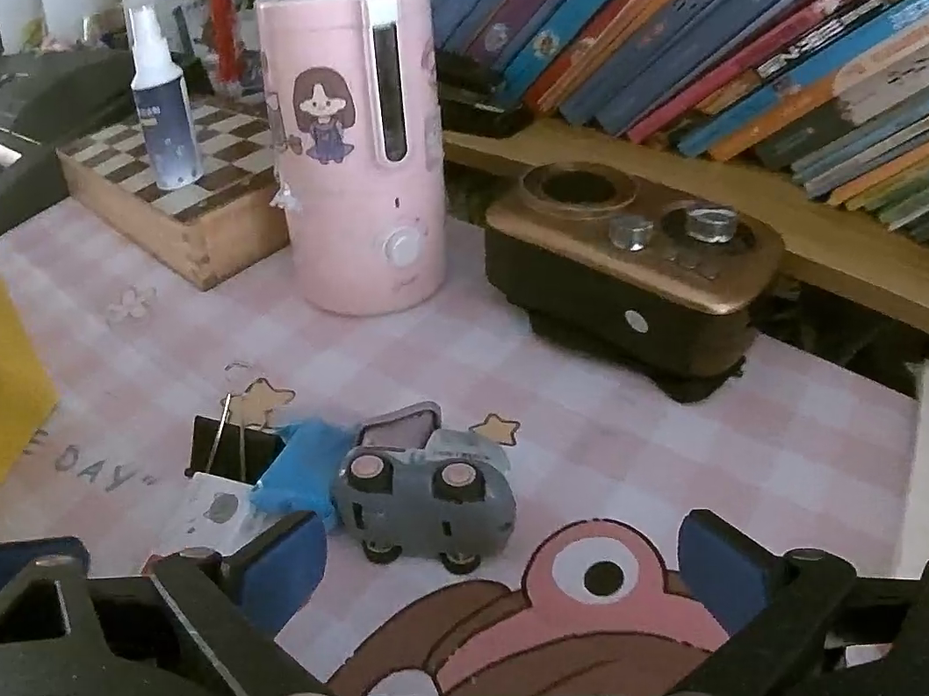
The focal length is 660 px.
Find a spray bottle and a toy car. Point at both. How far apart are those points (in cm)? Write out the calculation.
Spray bottle: pixel (158, 86), depth: about 31.9 cm
Toy car: pixel (416, 486), depth: about 20.3 cm
Gap in the image plane: about 26.3 cm
Depth gap = 31.9 - 20.3 = 11.6 cm
Distance = sqrt(gap in the image plane^2 + depth gap^2) = sqrt(26.3^2 + 11.6^2) = 28.7 cm
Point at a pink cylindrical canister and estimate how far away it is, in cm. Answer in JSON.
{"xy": [348, 46], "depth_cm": 24.3}
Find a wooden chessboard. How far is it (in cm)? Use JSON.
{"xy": [216, 225], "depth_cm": 34.7}
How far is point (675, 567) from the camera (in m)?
0.220
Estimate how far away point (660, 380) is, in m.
0.288
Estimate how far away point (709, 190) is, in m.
0.358
